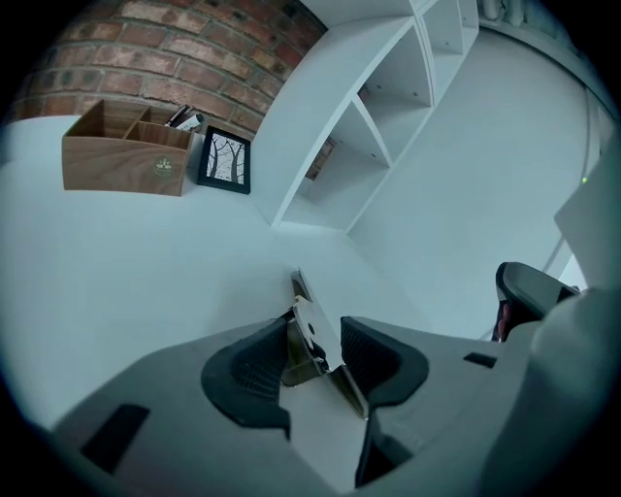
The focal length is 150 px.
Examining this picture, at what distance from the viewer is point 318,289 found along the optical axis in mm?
197

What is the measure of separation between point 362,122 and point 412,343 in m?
0.325

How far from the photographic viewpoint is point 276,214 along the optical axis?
0.250 meters

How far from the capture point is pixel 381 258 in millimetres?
512

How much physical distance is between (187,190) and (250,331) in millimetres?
262

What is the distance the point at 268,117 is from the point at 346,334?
429mm

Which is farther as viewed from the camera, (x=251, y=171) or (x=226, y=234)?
(x=251, y=171)

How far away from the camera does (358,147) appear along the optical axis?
365 millimetres

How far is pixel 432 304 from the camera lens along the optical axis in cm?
40.0

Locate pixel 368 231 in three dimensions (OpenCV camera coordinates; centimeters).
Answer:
(21.7, -6.4, 53.8)

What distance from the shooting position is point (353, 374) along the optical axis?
0.250 feet

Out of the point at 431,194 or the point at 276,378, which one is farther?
the point at 431,194

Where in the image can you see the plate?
(312, 331)

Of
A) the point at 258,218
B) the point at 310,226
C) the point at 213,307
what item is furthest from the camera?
the point at 310,226

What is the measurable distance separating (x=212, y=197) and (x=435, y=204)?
2.075ft

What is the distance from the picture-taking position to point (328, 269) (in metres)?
0.253

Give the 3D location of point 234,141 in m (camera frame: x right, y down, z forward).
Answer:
(-0.187, -0.260, 0.285)

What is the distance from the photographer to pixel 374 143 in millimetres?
276
